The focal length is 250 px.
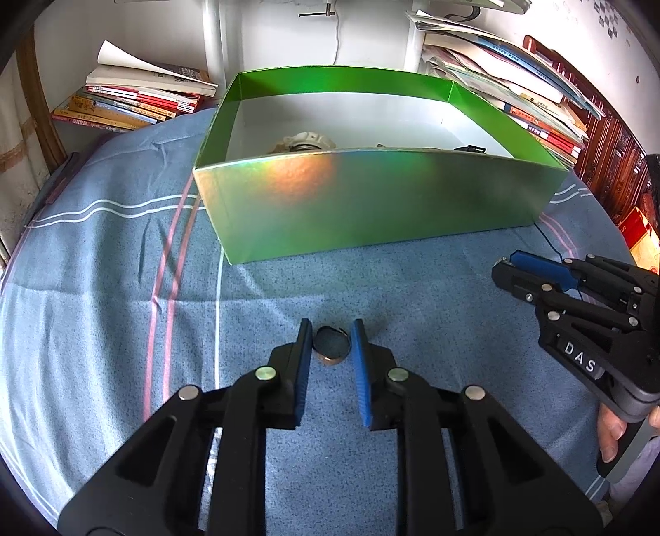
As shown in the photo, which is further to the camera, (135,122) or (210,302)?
(135,122)

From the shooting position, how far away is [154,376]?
0.346ft

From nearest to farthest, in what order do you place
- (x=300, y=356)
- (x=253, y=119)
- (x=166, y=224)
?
1. (x=300, y=356)
2. (x=166, y=224)
3. (x=253, y=119)

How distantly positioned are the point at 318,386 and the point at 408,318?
0.206 ft

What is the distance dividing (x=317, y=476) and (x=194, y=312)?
4.41 inches

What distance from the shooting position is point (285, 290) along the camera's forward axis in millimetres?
145

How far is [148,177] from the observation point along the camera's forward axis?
0.208m

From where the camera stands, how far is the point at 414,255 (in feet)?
0.538

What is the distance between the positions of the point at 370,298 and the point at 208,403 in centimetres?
10.2

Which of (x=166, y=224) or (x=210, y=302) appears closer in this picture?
(x=210, y=302)

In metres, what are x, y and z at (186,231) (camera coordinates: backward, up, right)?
(-0.167, 0.022, -0.107)

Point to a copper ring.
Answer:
[332, 346]

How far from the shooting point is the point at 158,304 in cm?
13.1

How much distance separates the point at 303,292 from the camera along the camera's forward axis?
144 mm

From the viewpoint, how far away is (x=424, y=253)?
6.51 inches

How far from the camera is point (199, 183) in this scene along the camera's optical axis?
98 millimetres

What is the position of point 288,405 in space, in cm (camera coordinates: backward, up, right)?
(-6.8, -4.4, -1.2)

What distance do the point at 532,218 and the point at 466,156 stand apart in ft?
0.459
